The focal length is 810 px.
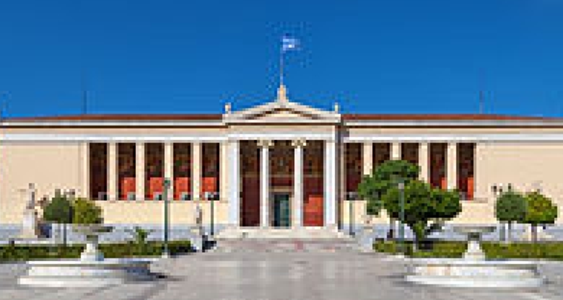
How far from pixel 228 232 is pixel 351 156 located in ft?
52.8

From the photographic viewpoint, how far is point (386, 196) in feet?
171

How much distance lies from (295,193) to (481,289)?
5272 cm

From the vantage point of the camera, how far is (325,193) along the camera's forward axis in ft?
239

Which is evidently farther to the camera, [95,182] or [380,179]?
[95,182]

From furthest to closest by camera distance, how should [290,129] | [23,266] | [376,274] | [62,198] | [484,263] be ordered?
[290,129]
[62,198]
[23,266]
[376,274]
[484,263]

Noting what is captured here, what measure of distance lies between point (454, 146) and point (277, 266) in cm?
4361

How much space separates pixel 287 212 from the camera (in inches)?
3031

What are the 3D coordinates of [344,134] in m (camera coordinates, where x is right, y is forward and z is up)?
(5.79, 74.66, 1.40)

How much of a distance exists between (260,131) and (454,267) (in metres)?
51.6

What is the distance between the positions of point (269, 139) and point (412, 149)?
14397 millimetres

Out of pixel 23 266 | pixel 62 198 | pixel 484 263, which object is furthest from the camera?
pixel 62 198

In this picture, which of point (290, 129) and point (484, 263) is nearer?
point (484, 263)

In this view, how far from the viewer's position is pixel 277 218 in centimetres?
7699

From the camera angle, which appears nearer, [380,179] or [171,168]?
[380,179]

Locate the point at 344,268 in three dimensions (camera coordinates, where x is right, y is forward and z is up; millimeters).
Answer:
(2440, 31543, -4625)

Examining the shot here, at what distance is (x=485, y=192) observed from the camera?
244 ft

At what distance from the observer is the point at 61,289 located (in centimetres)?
2095

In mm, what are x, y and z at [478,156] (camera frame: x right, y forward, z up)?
(18106, 74424, -597)

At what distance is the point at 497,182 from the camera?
243ft

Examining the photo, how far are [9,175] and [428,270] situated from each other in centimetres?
5947

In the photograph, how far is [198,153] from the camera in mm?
74591

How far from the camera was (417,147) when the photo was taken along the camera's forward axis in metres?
76.8
